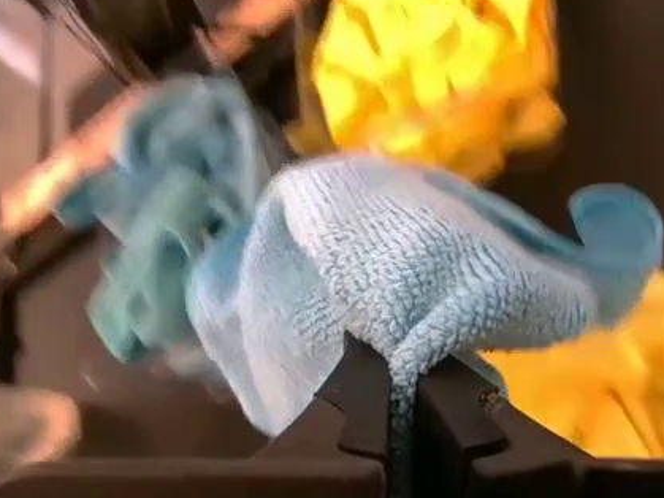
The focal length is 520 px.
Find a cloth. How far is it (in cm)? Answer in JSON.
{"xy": [433, 53], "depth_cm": 31.4}
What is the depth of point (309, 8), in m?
0.522
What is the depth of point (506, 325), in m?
0.090
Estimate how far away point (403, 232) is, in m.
0.101
